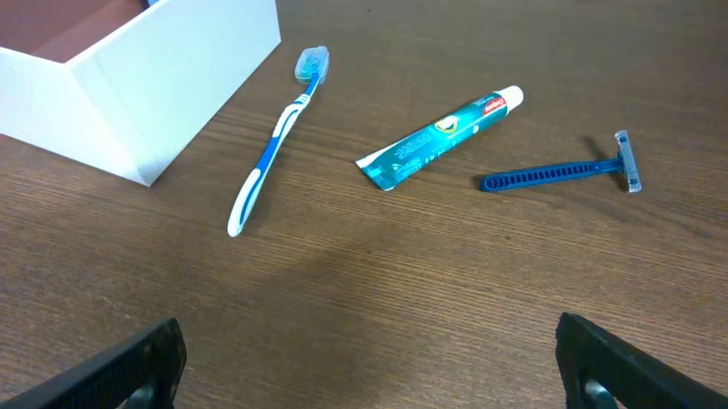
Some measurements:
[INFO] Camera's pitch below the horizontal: 55°
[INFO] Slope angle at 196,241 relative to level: 0°
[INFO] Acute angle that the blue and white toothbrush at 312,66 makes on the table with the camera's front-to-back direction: 5°
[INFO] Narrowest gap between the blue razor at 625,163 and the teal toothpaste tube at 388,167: 0.030 meters
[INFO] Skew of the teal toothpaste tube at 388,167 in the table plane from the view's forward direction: 57°
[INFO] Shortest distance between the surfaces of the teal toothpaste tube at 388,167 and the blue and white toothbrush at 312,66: 0.053 meters
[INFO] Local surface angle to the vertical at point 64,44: 87°
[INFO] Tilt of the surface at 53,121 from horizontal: 90°
